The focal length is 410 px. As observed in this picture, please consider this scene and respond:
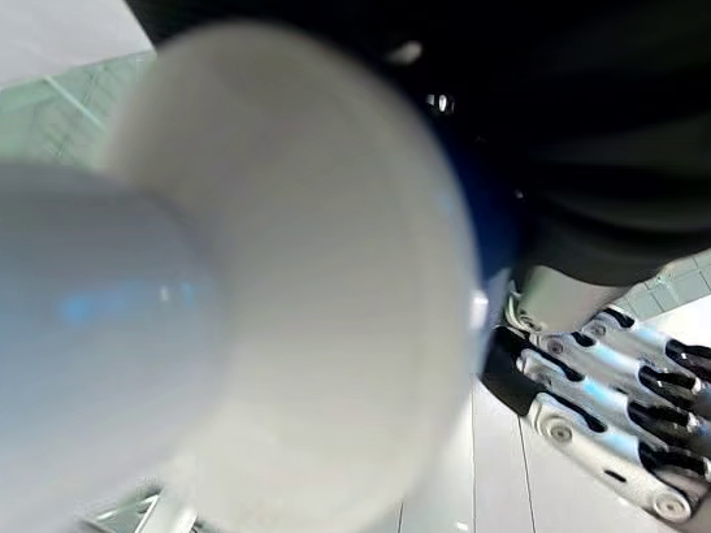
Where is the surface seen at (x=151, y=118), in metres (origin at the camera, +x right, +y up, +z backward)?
(-0.032, 0.023, -0.068)

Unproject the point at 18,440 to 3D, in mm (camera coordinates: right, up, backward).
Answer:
(-44, -23, -53)

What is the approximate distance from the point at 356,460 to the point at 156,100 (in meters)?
0.069

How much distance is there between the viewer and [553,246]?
0.251 feet

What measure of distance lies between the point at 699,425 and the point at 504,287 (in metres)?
0.103

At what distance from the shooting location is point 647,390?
0.440 ft

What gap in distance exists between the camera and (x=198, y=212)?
0.076 m

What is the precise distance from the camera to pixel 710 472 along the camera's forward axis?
0.380ft

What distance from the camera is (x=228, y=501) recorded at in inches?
3.26

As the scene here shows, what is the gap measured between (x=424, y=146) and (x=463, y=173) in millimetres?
11

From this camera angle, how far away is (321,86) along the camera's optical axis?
0.063 meters

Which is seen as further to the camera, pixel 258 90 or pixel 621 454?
pixel 621 454

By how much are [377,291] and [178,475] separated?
0.199 ft

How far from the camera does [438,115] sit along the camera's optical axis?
0.073 meters

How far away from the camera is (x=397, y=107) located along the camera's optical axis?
69mm

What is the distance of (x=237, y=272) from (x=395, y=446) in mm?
43

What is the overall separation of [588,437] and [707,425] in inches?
1.49

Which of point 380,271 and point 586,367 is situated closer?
point 380,271

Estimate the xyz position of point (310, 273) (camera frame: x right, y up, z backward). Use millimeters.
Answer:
(-8, -1, -71)

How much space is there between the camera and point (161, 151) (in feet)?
0.240

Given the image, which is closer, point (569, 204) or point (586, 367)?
point (569, 204)
